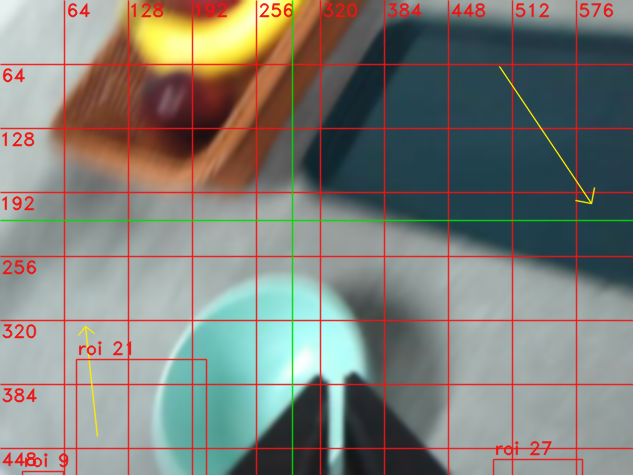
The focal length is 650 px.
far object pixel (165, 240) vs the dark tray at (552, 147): Pixel (165, 240).
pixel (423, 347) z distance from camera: 35.8 centimeters.
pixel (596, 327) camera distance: 32.2 centimeters.
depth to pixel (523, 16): 43.9 centimeters.
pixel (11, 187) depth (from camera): 61.2 centimeters.
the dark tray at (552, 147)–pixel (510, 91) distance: 5.4 centimeters.
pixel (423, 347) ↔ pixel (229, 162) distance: 18.3 centimeters.
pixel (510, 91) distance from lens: 41.2 centimeters.
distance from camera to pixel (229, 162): 44.3 centimeters.
